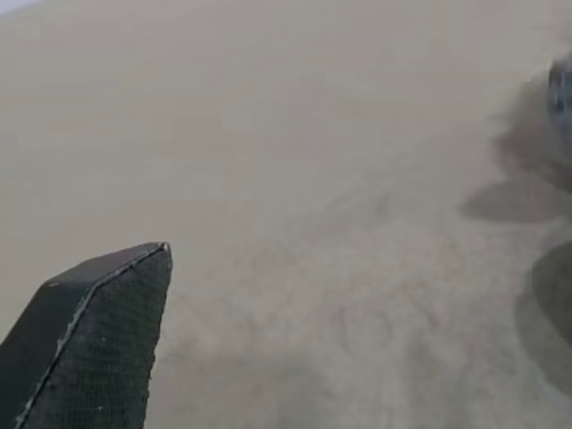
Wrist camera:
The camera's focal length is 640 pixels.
> Check if the point at 444,133 is closer to camera than the point at 289,247. Return a boolean.
False
> Estimate, in the real 3D scene, the distance from the point at 289,247 to the point at 252,176. Use centimetres. A rough figure will do.
6 cm
> Which is farther out, the point at 310,304 or the point at 484,349?
The point at 310,304
> Let me know how far beyond the point at 406,224 the point at 252,176 sits along the viewing direction. Use centimetres. A rough figure will do.
5 cm
> Where along the depth axis is the point at 420,234, counting from the camera? Use centimetres. A rough figure will do.
26 cm
